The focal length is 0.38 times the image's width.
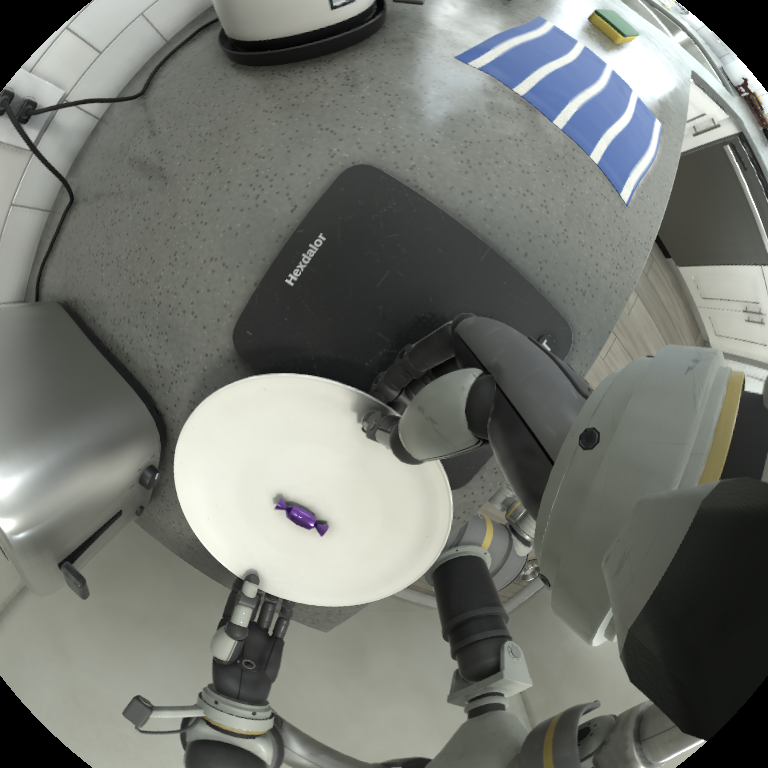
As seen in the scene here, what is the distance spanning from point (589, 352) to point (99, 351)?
1.528 feet

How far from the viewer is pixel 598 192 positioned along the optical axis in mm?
181

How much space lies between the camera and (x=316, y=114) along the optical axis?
16.3 cm

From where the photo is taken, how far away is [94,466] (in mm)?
126

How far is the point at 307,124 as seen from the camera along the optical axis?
6.51 inches

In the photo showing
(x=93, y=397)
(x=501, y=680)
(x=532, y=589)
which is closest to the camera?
(x=93, y=397)

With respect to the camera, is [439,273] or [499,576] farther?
[499,576]

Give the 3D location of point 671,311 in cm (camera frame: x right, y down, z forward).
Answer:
(174.4, -44.0, 110.4)

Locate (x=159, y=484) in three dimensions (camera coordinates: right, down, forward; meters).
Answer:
(-0.245, 0.110, 0.238)

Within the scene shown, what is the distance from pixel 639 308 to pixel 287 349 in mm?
1749

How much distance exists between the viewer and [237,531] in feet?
0.615

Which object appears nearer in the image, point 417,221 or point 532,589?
point 417,221

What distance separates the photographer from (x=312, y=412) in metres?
0.163

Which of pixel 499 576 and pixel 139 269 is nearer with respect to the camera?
pixel 139 269

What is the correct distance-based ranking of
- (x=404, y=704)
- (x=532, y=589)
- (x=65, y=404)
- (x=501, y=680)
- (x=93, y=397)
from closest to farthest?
(x=65, y=404)
(x=93, y=397)
(x=501, y=680)
(x=404, y=704)
(x=532, y=589)

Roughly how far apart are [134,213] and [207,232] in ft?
0.349

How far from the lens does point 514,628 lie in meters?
1.341

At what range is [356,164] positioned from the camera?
178mm

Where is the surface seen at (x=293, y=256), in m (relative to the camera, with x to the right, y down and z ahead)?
(-0.061, -0.086, 0.177)

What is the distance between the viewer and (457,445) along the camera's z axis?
0.269ft

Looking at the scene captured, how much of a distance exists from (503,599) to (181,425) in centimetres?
226.3

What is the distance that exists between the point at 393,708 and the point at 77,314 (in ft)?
5.107

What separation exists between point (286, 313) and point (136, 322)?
16.5 cm
